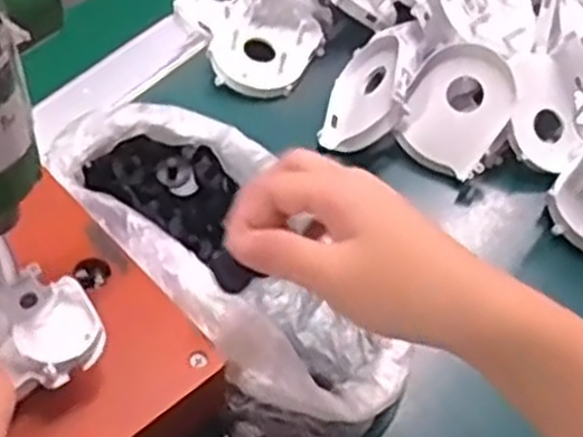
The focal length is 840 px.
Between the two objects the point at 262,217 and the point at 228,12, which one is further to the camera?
the point at 228,12

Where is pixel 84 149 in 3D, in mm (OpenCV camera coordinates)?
(-112, -38, 461)

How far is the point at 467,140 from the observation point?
531mm

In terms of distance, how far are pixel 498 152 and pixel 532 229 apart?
5.9 cm

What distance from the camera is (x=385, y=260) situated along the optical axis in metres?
0.336

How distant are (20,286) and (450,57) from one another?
12.00 inches

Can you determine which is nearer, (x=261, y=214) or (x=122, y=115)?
(x=261, y=214)

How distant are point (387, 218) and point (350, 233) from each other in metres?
0.016

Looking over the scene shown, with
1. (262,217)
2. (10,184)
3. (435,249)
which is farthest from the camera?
(262,217)

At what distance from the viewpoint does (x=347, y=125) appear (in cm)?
55.6

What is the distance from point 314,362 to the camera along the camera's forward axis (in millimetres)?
450

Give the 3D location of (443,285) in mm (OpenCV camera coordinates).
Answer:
(61, 27, 334)

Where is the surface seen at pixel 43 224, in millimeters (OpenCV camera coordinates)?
(-118, 3, 406)

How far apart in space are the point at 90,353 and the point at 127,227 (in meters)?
0.099

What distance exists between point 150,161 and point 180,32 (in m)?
0.148

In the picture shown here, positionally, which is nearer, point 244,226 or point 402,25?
point 244,226

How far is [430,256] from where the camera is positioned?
1.097ft

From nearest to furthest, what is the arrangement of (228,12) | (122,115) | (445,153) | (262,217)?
(262,217) < (122,115) < (445,153) < (228,12)

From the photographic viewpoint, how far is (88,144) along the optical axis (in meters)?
0.462

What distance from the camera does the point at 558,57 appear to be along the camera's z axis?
0.554m

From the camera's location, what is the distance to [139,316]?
0.385 meters

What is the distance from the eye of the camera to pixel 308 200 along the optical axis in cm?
35.6

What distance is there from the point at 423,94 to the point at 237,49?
5.11 inches
